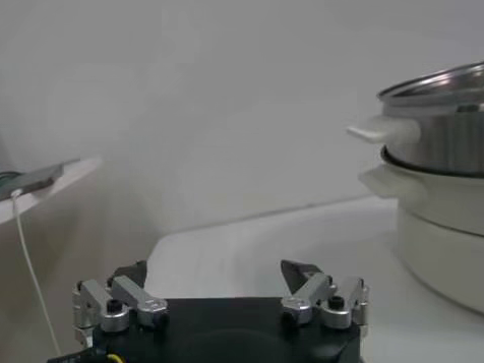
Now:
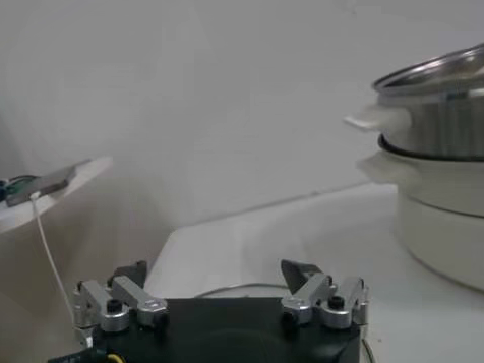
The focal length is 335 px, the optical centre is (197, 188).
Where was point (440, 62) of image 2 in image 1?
[448, 75]
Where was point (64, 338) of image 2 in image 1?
[43, 343]
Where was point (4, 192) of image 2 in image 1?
out of view
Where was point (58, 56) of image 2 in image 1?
[51, 50]
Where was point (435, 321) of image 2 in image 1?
[438, 346]
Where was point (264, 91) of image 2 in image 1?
[263, 97]
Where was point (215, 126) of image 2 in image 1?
[210, 131]
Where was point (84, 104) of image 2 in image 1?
[76, 101]
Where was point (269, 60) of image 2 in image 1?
[269, 66]
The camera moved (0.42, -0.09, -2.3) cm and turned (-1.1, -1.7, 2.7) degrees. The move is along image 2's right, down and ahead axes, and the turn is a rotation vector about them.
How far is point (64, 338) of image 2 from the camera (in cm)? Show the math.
Same point in image 1: (43, 343)
Lens distortion: small
With the camera's turn undone = (43, 343) rotated by (1.1, 1.7, -2.7) degrees = (63, 340)
Disparity in y = 340 − 338 = 2 px, too small to triangulate
Estimated depth ≈ 96.9 cm
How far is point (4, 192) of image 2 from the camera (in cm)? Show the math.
Same point in image 1: out of view, so can't triangulate
Estimated depth ≈ 51.5 cm
